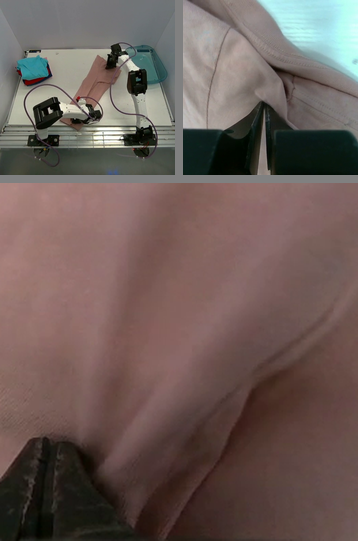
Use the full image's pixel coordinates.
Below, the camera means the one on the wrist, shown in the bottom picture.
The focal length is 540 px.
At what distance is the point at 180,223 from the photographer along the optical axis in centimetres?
11.9

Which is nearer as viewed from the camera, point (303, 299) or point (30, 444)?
point (303, 299)

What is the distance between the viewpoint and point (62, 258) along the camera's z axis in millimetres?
131

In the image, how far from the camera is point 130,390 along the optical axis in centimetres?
12.9

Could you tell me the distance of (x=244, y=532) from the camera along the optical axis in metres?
0.129

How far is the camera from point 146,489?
0.420 feet

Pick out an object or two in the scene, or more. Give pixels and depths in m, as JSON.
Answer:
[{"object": "pink t-shirt", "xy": [192, 266], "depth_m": 0.121}]

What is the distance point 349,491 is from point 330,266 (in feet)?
0.154

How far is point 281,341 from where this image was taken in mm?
116

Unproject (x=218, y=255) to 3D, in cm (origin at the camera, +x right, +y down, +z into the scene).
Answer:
(0.8, -2.2, 11.8)

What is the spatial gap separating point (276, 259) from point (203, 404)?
1.32 inches

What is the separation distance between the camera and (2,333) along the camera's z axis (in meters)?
0.138

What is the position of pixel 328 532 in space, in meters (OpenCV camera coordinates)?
(0.032, 0.037, 0.122)

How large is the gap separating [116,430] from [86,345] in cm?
2.2

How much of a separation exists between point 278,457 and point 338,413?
16 millimetres

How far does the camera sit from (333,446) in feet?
0.392
